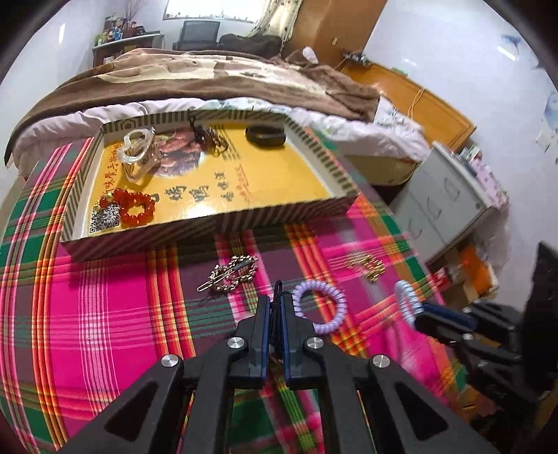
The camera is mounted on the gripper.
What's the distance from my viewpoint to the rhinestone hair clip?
18.1 cm
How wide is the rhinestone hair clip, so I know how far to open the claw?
2.5 cm
